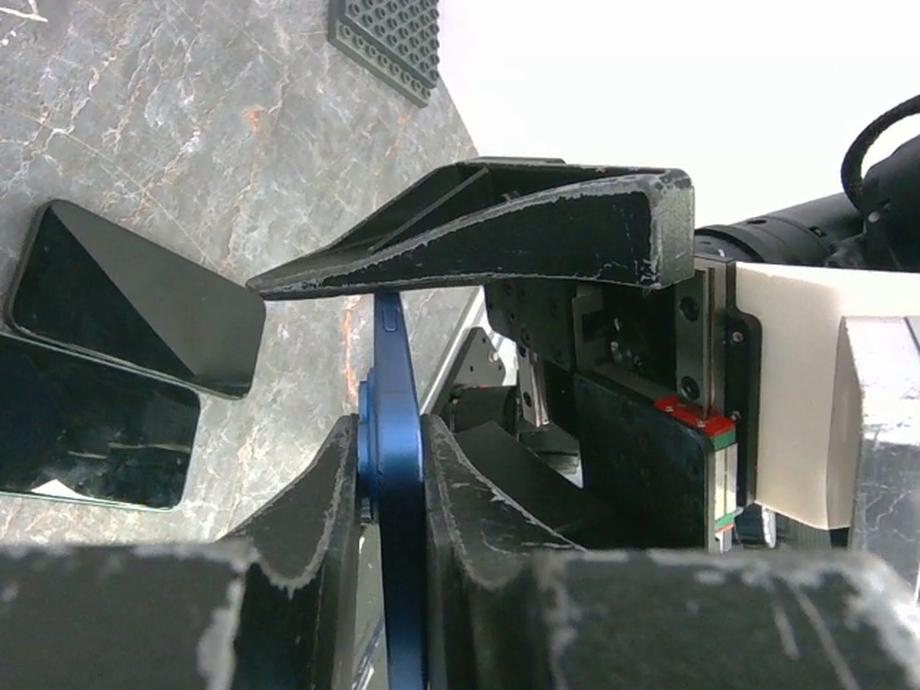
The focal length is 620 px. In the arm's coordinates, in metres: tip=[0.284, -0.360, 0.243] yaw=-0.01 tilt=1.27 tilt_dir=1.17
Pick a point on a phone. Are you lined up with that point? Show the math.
Phone: pixel (5, 416)
Where the gripper would land if it went straight down: (398, 424)
Error right in the picture ≈ -0.011 m
Error up in the picture ≈ 0.016 m
Picture right, in the arm's axes = (cos(yaw), sin(yaw)) = (cos(-0.01), sin(-0.01)) = (1.000, -0.010)
Picture up, in the arm's axes = (-sin(yaw), cos(yaw)) = (0.010, 1.000)
Move = error right * picture right + error up * picture up = -0.011 * (1.000, -0.010) + 0.016 * (0.010, 1.000) = (-0.011, 0.016) m
Goal = tip + move = (0.284, -0.360) + (-0.011, 0.016) = (0.273, -0.344) m
Length of the move = sqrt((-0.011)^2 + 0.016^2) = 0.019 m
Lined up (within 0.02 m)? 0.019 < 0.02, so yes
